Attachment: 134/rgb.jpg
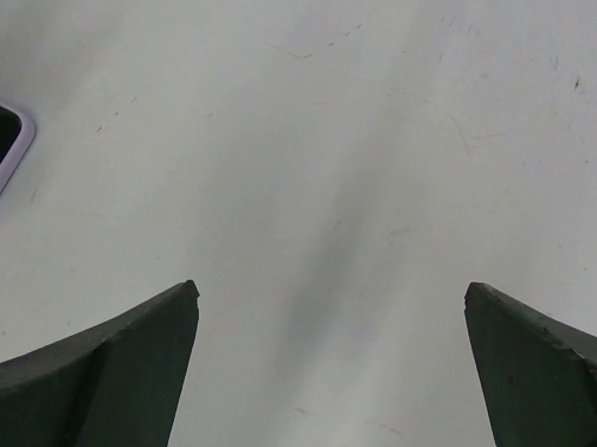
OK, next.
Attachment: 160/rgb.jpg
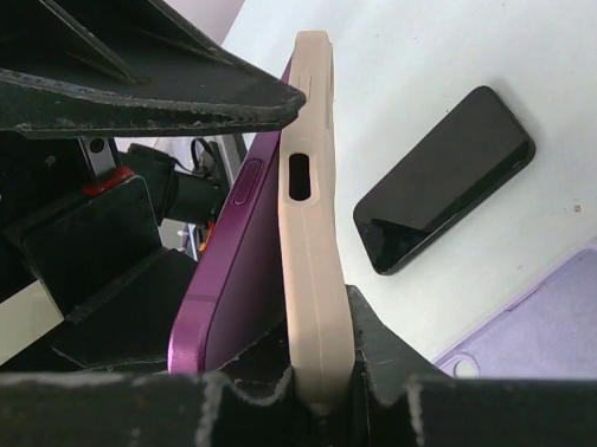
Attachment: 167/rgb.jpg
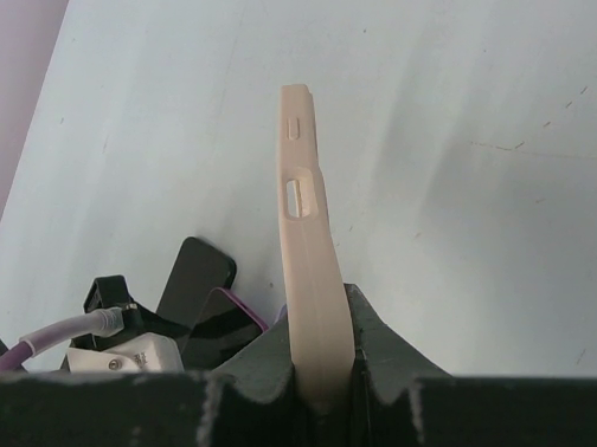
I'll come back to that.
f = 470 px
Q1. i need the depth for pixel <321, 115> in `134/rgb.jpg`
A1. 33.4 centimeters.

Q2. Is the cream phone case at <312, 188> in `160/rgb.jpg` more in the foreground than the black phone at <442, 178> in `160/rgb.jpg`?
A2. Yep.

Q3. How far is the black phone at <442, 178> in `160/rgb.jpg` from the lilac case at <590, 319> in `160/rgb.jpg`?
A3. 13.4 centimeters.

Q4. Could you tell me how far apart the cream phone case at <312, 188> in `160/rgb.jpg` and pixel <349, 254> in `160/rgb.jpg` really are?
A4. 29.4 centimeters.

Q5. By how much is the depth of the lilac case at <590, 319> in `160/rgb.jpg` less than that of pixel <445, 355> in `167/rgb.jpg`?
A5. 5.2 centimeters.

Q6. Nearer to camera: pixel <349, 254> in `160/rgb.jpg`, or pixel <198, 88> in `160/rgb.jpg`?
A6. Pixel <198, 88> in `160/rgb.jpg`.

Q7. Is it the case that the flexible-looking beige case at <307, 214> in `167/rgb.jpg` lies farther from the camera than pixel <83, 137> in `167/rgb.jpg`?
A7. Nope.

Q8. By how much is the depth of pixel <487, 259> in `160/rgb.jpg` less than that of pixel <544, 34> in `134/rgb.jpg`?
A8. 5.3 centimeters.

